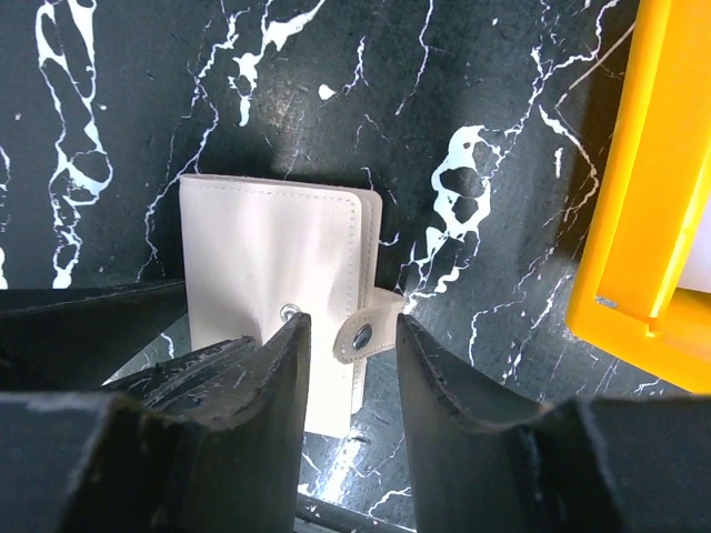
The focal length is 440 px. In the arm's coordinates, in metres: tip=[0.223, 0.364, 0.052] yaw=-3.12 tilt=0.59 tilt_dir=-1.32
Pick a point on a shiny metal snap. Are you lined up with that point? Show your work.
Shiny metal snap: pixel (363, 335)
Going straight down, the gripper lands at: (356, 322)
Offset right in the image ≈ 0.002 m
Offset up in the image ≈ -0.007 m
Image right, in the arm's axes = (cos(yaw), sin(yaw)) = (cos(-3.12), sin(-3.12)) = (-1.000, -0.022)
Image up, in the arm's axes = (-sin(yaw), cos(yaw)) = (0.022, -1.000)
Move = offset right × image right + offset up × image up = 0.002 × (-1.000, -0.022) + (-0.007) × (0.022, -1.000) = (-0.002, 0.007) m
New position = tip + move = (0.223, 0.364) + (-0.002, 0.007) = (0.221, 0.371) m
Distance to move = √((-0.002)² + 0.007²) = 0.007 m
Lined up (within 0.02 m)? 0.007 < 0.02, so yes
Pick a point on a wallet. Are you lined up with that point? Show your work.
Wallet: pixel (274, 250)
Going straight down, the gripper lands at: (356, 322)
Offset right in the image ≈ -0.033 m
Offset up in the image ≈ 0.022 m
Image right, in the arm's axes = (cos(yaw), sin(yaw)) = (cos(-3.12), sin(-3.12)) = (-1.000, -0.022)
Image up, in the arm's axes = (-sin(yaw), cos(yaw)) = (0.022, -1.000)
Move = offset right × image right + offset up × image up = -0.033 × (-1.000, -0.022) + 0.022 × (0.022, -1.000) = (0.033, -0.021) m
New position = tip + move = (0.223, 0.364) + (0.033, -0.021) = (0.256, 0.343) m
Distance to move = √(0.033² + (-0.021)²) = 0.039 m
Lined up (within 0.02 m)? 0.039 ≥ 0.02, so no
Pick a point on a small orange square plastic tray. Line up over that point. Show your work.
Small orange square plastic tray: pixel (628, 308)
Going straight down, the gripper lands at: (356, 322)
Offset right in the image ≈ 0.087 m
Offset up in the image ≈ 0.010 m
Image right, in the arm's axes = (cos(yaw), sin(yaw)) = (cos(-3.12), sin(-3.12)) = (-1.000, -0.022)
Image up, in the arm's axes = (-sin(yaw), cos(yaw)) = (0.022, -1.000)
Move = offset right × image right + offset up × image up = 0.087 × (-1.000, -0.022) + 0.010 × (0.022, -1.000) = (-0.087, -0.012) m
New position = tip + move = (0.223, 0.364) + (-0.087, -0.012) = (0.136, 0.352) m
Distance to move = √((-0.087)² + (-0.012)²) = 0.088 m
Lined up before moving (within 0.02 m)? 0.088 ≥ 0.02, so no
